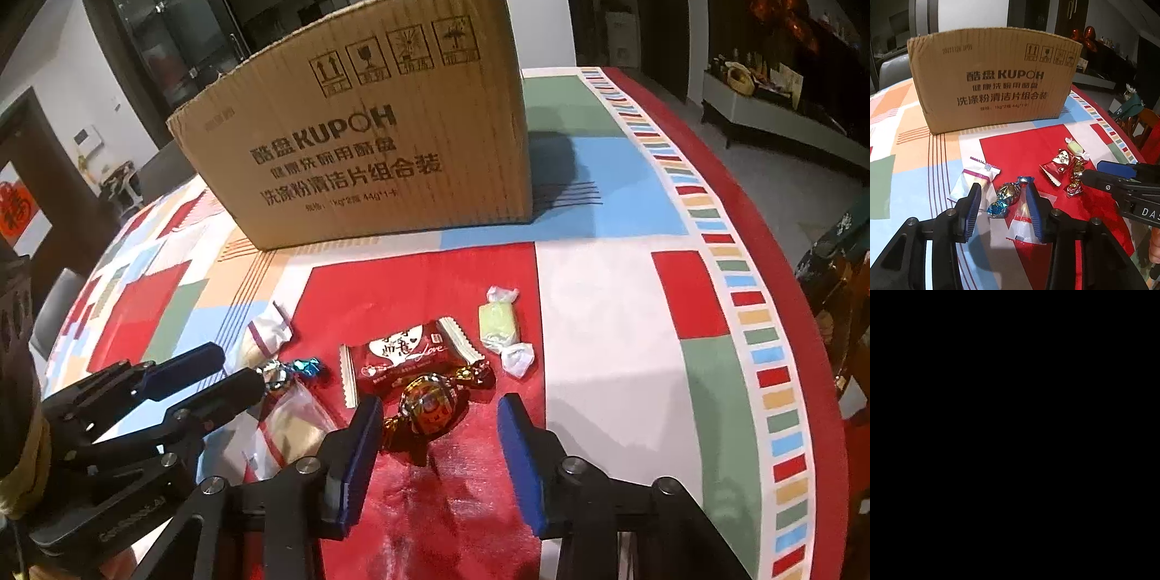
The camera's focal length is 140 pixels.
The z-distance from the camera to pixel (924, 174) is 14.7 cm.
As for pixel (1009, 74) and the blue sweet at (1007, 196), the farther away is pixel (1009, 74).
The distance from the camera to pixel (949, 121) is 18.2 cm.
Relative to the camera, pixel (942, 49) sits at a depth of 10.4 cm.
Pixel (940, 142) is at a depth of 18.5 cm.
The z-distance from the camera to pixel (1041, 176) is 17.1 cm.
Relative to the camera, pixel (961, 90) sits at a depth of 15.3 cm.
